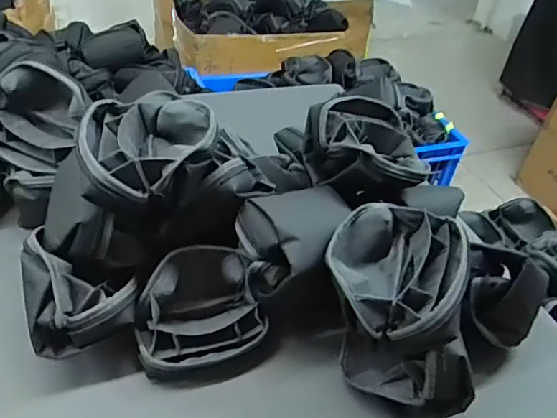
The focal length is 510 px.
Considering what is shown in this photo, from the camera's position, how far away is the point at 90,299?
0.596 metres

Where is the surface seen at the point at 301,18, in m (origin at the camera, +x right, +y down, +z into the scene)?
(0.106, -0.864, 2.298)

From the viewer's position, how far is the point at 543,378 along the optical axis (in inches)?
25.71

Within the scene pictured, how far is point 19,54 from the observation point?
1.261m

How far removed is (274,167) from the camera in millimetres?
704

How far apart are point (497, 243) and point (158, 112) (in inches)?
35.95

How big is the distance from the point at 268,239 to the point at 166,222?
0.420 ft

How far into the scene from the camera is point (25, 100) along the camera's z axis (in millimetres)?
1116

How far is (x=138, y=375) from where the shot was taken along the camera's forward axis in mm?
640

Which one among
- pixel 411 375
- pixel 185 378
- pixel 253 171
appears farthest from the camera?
pixel 253 171

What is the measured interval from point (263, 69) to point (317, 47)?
262mm

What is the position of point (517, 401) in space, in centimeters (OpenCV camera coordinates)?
(30.3, 24.3, 64.2)

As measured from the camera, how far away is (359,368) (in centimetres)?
64.0

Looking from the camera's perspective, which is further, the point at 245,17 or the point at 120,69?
the point at 245,17

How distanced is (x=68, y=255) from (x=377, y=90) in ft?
2.280

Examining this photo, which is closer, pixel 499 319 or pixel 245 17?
pixel 499 319

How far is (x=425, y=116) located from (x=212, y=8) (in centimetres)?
106.3

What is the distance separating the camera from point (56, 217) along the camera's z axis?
0.652 metres

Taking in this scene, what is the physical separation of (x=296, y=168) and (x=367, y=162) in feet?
0.396

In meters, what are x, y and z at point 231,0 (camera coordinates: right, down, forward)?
(-0.205, -0.907, 2.205)

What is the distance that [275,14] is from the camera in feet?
7.671

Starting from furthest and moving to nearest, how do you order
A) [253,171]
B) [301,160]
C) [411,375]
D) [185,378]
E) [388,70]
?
[388,70], [301,160], [253,171], [185,378], [411,375]

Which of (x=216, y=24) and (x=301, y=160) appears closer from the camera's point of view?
(x=301, y=160)
